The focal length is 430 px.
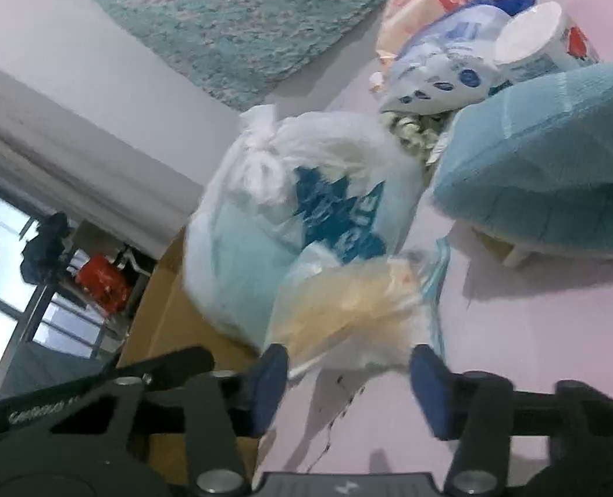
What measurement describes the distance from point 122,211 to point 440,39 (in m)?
1.979

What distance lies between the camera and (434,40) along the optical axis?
281 mm

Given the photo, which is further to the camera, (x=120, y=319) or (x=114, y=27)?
(x=120, y=319)

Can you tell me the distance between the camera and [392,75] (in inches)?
12.93

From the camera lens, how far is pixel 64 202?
2018 mm

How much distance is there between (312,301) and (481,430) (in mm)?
210

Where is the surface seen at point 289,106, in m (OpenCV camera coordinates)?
(-0.087, -0.683, 2.014)

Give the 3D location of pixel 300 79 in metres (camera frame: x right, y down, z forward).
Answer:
(-0.036, -0.779, 1.896)

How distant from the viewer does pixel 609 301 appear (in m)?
0.157

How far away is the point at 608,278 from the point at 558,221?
0.036m

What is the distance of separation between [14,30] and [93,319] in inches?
80.67

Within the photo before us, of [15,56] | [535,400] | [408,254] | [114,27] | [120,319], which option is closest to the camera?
[535,400]

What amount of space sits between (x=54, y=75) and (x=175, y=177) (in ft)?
2.701

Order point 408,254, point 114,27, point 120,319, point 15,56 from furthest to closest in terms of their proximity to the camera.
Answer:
1. point 120,319
2. point 114,27
3. point 15,56
4. point 408,254

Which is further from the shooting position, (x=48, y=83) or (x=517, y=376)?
(x=48, y=83)

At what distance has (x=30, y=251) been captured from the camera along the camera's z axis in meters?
2.532

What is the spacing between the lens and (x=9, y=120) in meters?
1.710

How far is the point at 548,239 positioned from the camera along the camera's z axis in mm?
176

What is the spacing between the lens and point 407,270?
0.260 m

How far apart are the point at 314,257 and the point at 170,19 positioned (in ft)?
6.732

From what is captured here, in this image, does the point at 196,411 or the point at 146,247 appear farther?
the point at 146,247

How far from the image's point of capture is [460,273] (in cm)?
25.7

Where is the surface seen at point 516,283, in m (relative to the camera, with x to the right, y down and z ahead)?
(0.112, 0.018, 0.213)
